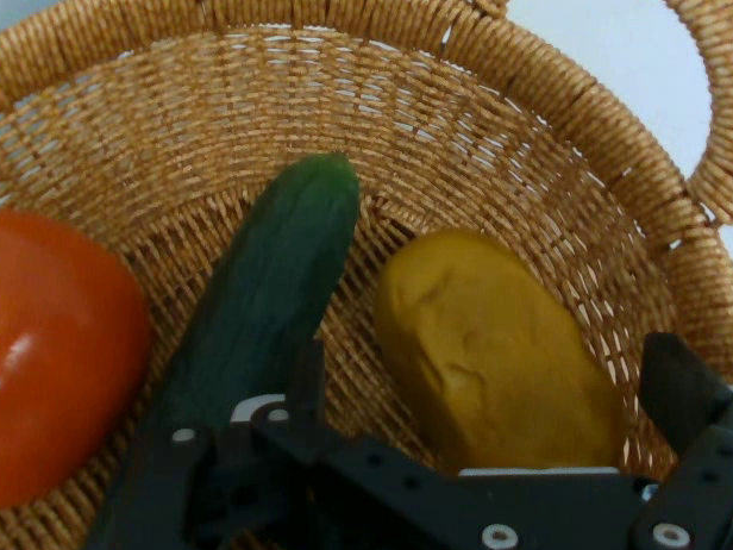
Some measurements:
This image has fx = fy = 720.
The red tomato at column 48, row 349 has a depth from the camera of 19.3 centimeters.
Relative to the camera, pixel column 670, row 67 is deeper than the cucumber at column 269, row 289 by 9.1 centimeters.
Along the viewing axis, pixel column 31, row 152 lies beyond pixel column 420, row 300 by 3.7 centimeters.
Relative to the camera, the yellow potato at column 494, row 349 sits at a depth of 19.8 centimeters.
